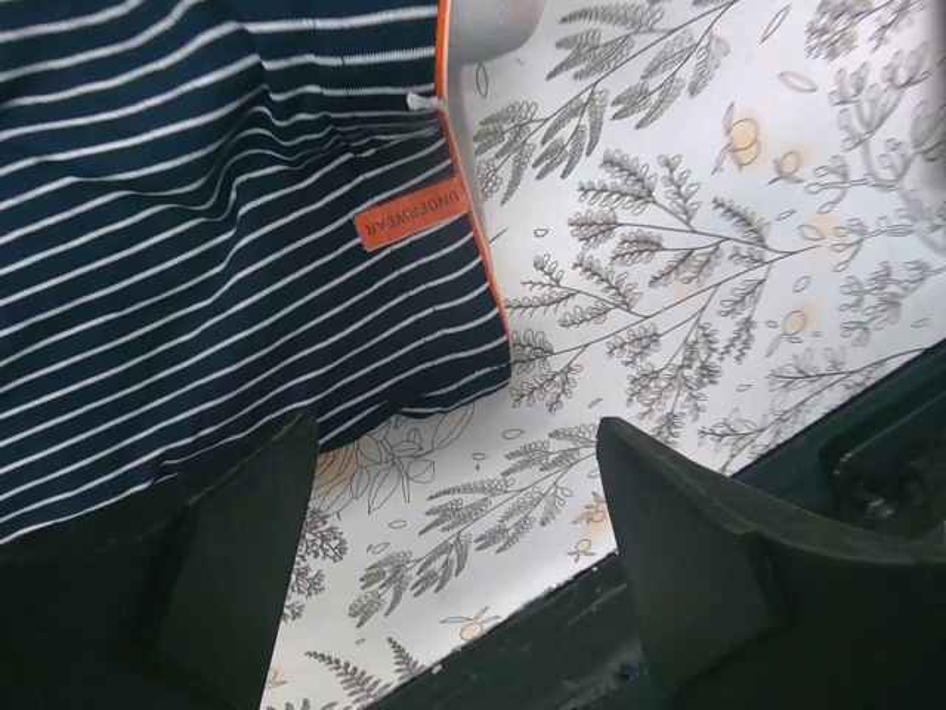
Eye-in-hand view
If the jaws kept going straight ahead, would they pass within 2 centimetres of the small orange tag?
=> No.
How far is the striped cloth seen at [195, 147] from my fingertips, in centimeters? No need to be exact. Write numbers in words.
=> Nine centimetres.
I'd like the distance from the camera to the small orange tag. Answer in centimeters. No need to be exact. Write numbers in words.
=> Fifteen centimetres.
